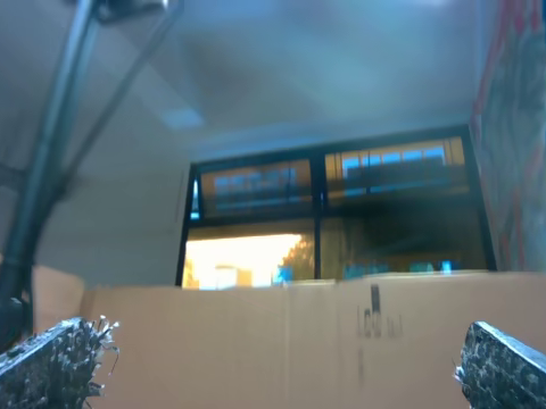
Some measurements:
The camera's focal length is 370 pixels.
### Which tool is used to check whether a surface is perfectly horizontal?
A spirit level

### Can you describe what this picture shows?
A low, blurry view looks up over brown cardboard toward a dark-framed window and a pale ceiling, with a dark pole on the left and worn, frayed gripper fingertips in the bottom corners.

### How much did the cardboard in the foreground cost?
The photo gives no way to tell what the cardboard cost.

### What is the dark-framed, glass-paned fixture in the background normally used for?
Letting in light and air

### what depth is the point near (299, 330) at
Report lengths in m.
0.98 m.

